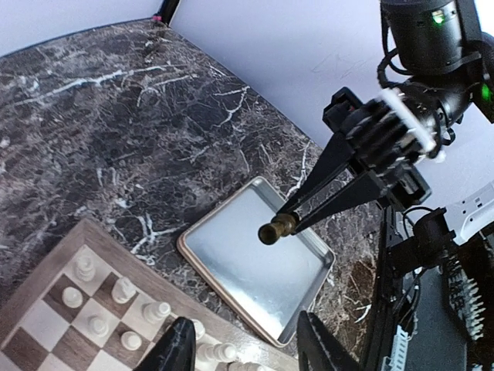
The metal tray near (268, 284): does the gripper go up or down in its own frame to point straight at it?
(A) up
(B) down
(B)
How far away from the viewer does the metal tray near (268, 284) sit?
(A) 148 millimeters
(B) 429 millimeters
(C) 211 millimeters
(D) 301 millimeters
(D)
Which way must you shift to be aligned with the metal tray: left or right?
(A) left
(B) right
(B)
